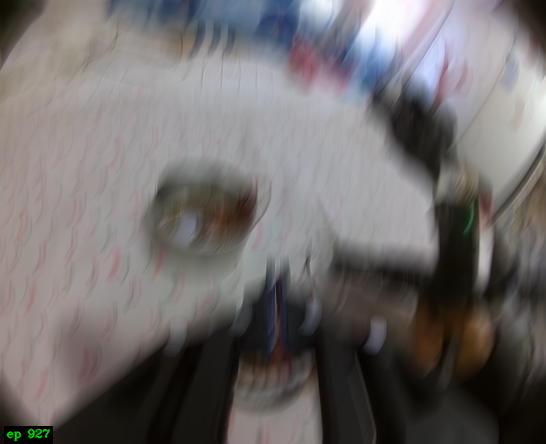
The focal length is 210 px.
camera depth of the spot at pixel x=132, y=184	20.3 centimetres
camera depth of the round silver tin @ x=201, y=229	20.8 centimetres
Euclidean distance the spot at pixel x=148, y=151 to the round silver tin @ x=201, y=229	15.1 centimetres
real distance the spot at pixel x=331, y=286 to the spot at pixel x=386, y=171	47.2 centimetres
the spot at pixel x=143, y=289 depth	14.9 centimetres
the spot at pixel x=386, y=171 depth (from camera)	54.9 centimetres
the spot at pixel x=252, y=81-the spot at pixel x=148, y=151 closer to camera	the spot at pixel x=148, y=151
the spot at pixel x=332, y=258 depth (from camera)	22.6 centimetres
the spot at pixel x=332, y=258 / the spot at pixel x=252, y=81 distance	56.7 centimetres
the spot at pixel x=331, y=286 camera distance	23.6 centimetres
